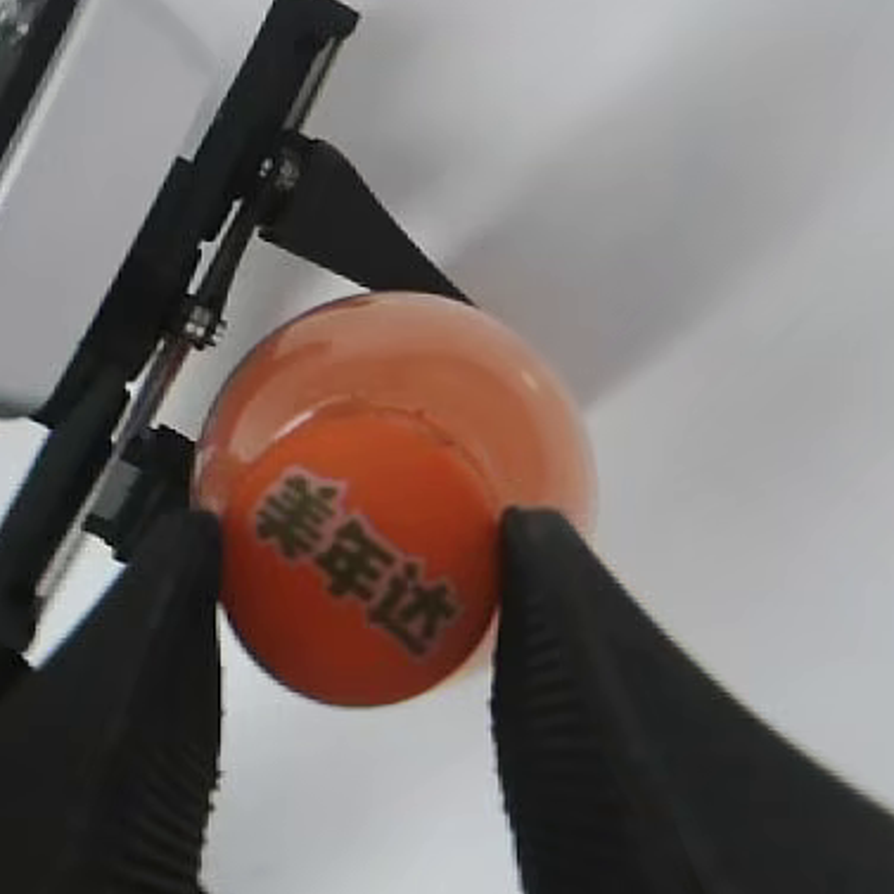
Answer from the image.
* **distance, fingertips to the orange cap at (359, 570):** 1 centimeter
